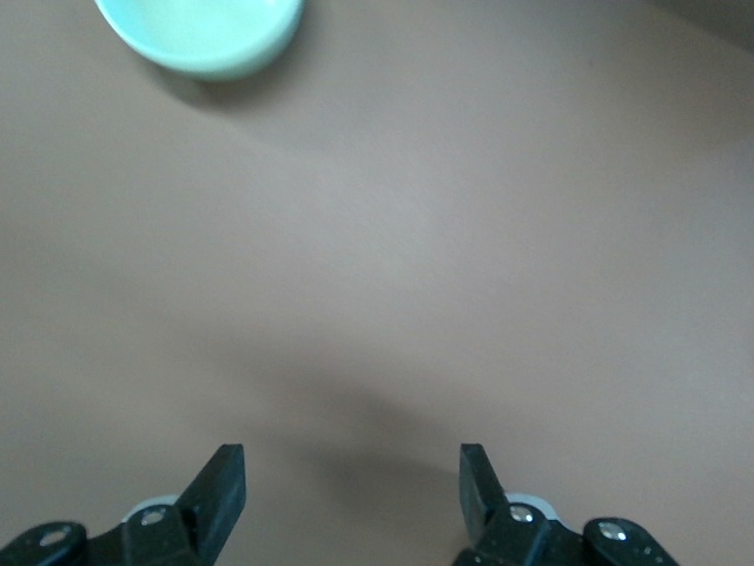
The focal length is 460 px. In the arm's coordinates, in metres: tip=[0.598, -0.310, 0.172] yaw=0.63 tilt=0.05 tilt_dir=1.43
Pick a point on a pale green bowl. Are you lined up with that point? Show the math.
Pale green bowl: pixel (207, 40)
Spot straight below the gripper: (359, 358)
Offset right in the picture ≈ -0.104 m
Offset up in the picture ≈ 0.234 m
Picture right, in the arm's axes = (cos(yaw), sin(yaw)) = (cos(0.63), sin(0.63)) = (0.808, 0.589)
Picture up, in the arm's axes = (-sin(yaw), cos(yaw)) = (-0.589, 0.808)
Move = offset right × picture right + offset up × picture up = -0.104 × (0.808, 0.589) + 0.234 × (-0.589, 0.808) = (-0.222, 0.128) m
Goal = tip + move = (0.598, -0.310) + (-0.222, 0.128) = (0.376, -0.182) m
Length of the move = √((-0.222)² + 0.128²) = 0.256 m
Lined up (within 0.02 m)? 0.256 ≥ 0.02, so no
